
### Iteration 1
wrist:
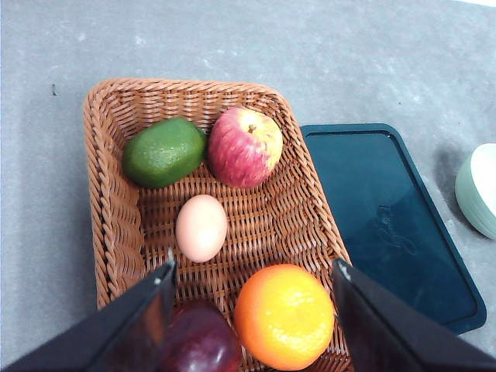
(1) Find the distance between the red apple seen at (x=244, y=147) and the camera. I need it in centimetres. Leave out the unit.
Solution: 31.2
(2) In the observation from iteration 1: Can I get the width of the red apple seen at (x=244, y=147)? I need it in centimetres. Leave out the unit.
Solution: 6.8
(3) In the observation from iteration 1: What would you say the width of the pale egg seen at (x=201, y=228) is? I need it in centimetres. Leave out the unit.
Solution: 4.4

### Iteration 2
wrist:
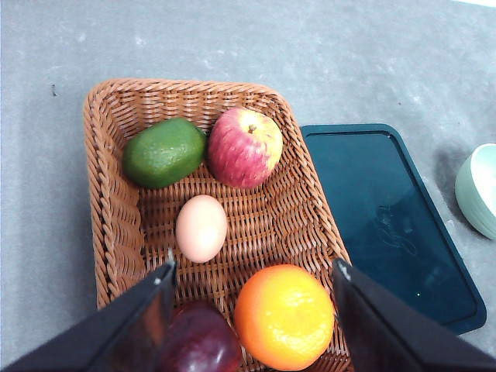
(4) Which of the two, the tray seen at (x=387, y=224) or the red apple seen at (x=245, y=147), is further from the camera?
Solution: tray
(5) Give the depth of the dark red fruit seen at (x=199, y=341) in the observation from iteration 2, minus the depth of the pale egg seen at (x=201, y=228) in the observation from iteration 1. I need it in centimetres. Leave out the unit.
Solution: -6.2
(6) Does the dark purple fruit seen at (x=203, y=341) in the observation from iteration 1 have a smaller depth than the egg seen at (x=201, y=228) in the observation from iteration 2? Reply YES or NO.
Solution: YES.
